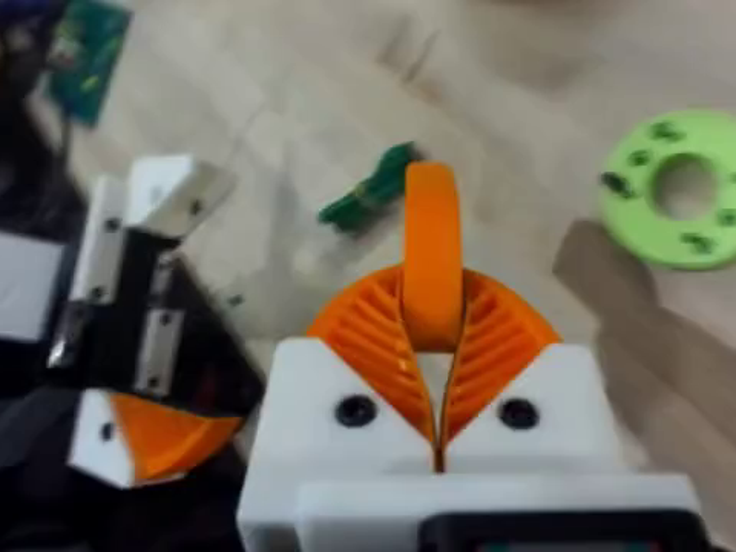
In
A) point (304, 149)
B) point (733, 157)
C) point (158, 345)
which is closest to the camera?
point (733, 157)

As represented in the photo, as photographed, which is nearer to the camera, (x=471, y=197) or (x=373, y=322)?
(x=373, y=322)

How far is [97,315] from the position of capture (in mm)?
324

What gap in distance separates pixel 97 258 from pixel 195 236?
0.290 m

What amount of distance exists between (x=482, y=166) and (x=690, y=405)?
0.206 metres

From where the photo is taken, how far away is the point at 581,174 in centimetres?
34.9

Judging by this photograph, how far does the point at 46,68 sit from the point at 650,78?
878 millimetres

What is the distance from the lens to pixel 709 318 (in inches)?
11.56

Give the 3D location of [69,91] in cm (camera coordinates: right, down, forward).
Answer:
(-41.6, -26.0, 82.8)

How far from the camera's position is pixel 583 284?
34.1 cm

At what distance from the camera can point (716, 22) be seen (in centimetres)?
30.8

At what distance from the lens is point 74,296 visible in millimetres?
317

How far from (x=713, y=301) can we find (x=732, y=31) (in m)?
0.158

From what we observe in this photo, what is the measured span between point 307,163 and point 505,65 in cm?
19.8

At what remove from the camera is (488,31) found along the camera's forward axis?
0.406 meters

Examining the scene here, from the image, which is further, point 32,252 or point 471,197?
point 471,197

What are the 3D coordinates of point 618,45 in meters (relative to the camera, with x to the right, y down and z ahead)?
(0.161, -0.149, 0.344)

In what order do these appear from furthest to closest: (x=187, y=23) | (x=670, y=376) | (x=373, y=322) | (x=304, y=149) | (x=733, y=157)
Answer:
(x=187, y=23), (x=304, y=149), (x=670, y=376), (x=733, y=157), (x=373, y=322)

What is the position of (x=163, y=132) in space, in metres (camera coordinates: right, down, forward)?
(-0.233, -0.165, 0.667)

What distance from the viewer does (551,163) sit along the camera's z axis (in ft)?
1.191

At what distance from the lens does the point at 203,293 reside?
0.588 metres

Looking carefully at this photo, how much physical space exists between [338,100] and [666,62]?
0.269 m

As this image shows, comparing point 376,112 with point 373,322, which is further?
point 376,112
